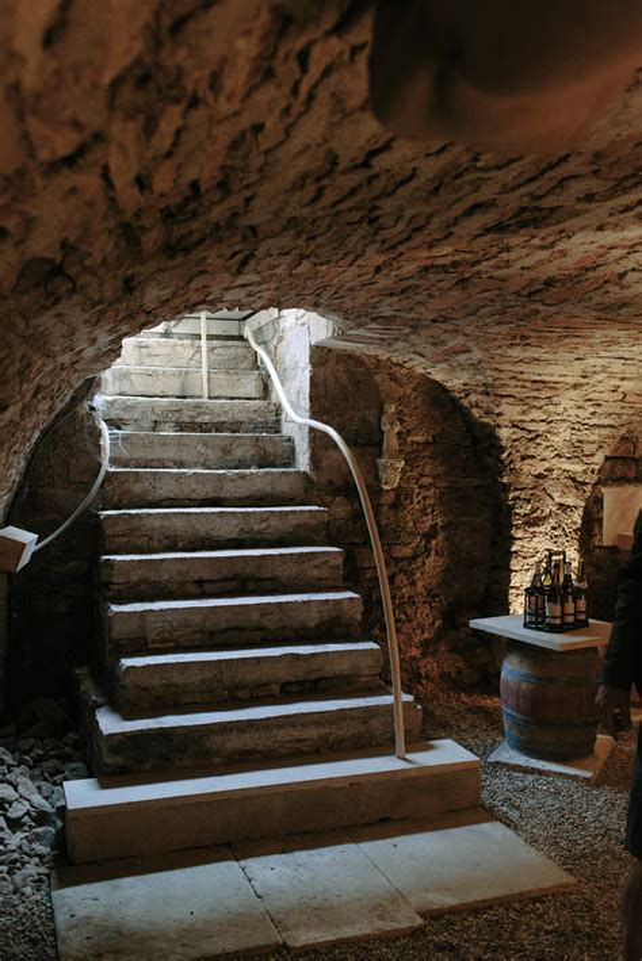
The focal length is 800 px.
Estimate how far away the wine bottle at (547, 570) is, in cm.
437.5
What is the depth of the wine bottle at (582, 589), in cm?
397.5
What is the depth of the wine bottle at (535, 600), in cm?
396.9
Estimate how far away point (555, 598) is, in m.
3.844
